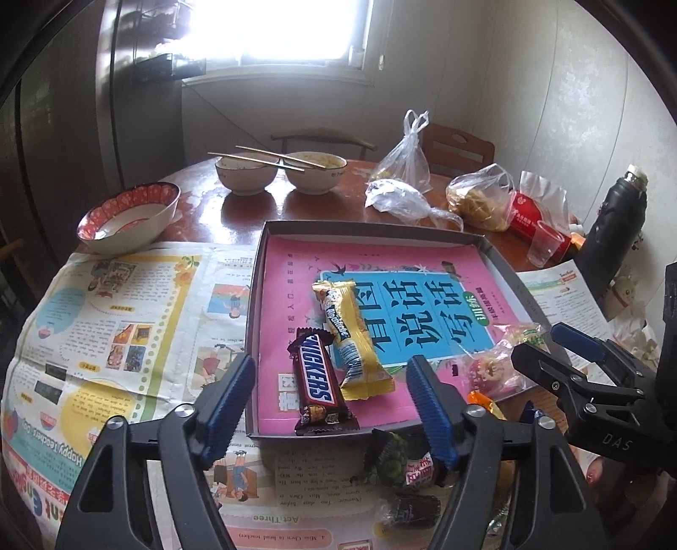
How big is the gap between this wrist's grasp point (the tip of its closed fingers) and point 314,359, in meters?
0.050

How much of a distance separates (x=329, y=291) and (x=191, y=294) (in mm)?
143

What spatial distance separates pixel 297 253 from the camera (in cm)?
28.5

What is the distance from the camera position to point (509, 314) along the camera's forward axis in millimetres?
261

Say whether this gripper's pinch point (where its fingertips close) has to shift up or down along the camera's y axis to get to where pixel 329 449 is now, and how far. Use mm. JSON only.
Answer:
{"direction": "down", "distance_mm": 76}

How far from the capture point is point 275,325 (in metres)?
0.215

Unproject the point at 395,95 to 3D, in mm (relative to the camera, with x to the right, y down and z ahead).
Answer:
(308, -960, 1003)

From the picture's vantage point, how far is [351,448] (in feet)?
0.520

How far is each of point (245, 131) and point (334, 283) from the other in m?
1.176

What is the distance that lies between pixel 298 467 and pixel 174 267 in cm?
24.9

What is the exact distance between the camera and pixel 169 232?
1.041 ft

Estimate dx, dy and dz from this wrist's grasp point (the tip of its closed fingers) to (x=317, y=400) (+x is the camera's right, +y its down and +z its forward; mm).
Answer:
(-10, 36, 26)

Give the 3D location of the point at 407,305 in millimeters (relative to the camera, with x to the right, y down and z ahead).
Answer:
(74, 16, 253)

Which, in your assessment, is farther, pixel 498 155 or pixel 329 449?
pixel 498 155

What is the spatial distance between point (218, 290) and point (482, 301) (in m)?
0.293

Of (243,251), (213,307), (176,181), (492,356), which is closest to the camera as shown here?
(492,356)

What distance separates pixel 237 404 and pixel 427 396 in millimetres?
73

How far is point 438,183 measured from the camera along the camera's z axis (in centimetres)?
62.3

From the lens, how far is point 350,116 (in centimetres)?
106.9

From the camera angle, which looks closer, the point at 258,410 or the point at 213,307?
the point at 258,410

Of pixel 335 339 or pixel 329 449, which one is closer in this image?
pixel 329 449

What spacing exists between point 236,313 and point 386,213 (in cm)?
30.7

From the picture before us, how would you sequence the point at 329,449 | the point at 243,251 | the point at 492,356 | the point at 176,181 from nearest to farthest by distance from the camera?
the point at 329,449 → the point at 492,356 → the point at 243,251 → the point at 176,181

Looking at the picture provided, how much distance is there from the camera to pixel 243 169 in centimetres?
36.3

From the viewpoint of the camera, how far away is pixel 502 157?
0.974m

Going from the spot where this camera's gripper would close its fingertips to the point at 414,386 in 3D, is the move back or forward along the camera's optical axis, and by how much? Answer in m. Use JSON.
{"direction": "back", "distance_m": 0.025}

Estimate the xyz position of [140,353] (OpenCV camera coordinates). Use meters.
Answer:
(-0.171, 0.057, 0.180)
